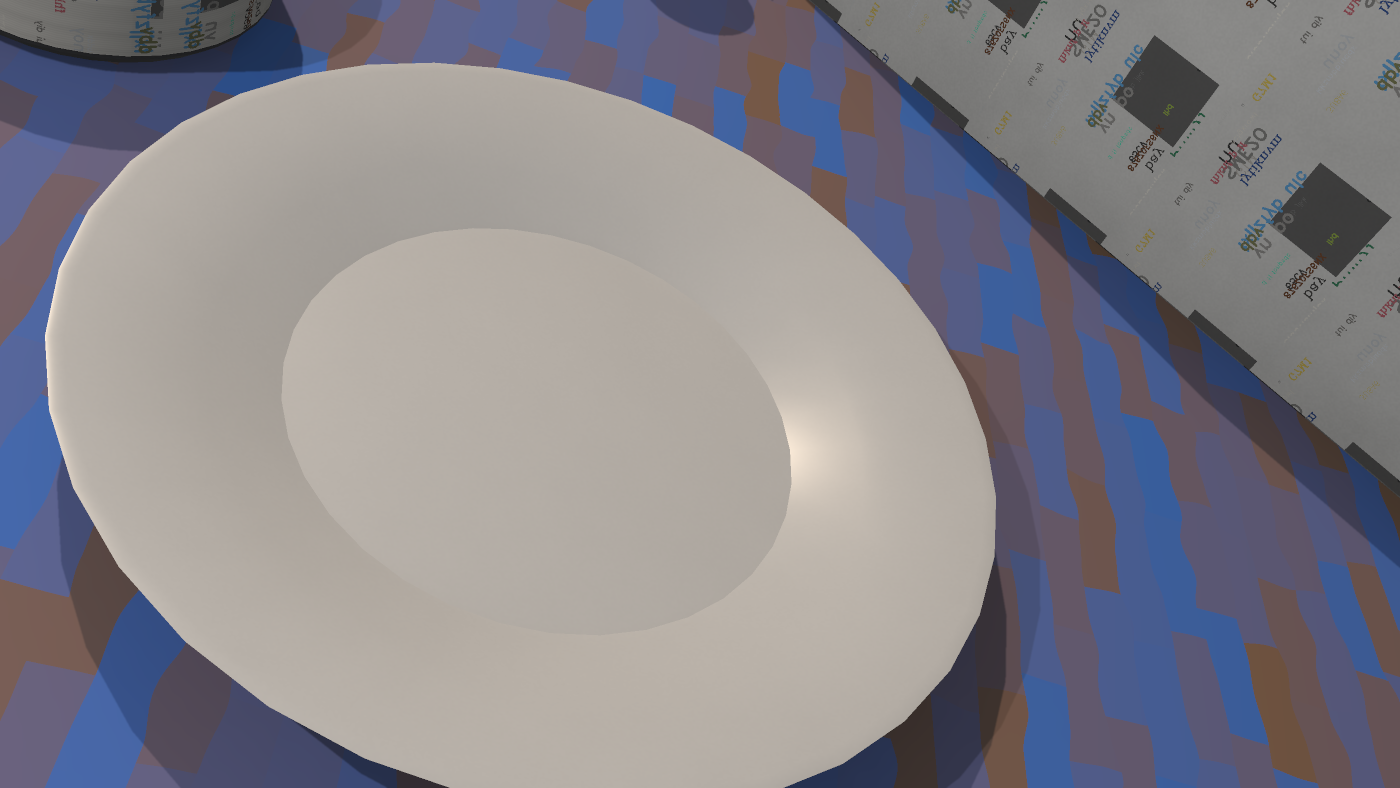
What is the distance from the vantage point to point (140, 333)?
251 mm

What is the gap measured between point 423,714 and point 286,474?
2.33 inches

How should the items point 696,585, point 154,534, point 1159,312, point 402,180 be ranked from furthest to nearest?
1. point 1159,312
2. point 402,180
3. point 696,585
4. point 154,534

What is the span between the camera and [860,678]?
25.3cm

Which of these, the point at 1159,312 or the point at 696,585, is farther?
the point at 1159,312

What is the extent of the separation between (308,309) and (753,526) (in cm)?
10.3

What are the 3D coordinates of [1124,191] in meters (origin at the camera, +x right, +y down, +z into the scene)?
(0.125, -0.060, 0.399)

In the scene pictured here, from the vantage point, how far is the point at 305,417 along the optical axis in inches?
10.39

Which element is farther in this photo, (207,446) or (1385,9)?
(1385,9)

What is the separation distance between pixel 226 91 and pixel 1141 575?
246 millimetres

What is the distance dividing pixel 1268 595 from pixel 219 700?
0.244 metres

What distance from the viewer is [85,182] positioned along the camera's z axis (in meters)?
0.290

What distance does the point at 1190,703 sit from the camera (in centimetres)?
30.0

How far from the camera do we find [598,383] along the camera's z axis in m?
0.297

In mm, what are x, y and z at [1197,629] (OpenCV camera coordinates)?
(116, 55, 316)

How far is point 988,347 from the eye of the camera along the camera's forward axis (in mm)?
359

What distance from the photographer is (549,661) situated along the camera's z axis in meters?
0.243

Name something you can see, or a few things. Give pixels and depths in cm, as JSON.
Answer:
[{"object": "plate", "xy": [519, 434], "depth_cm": 27.9}]
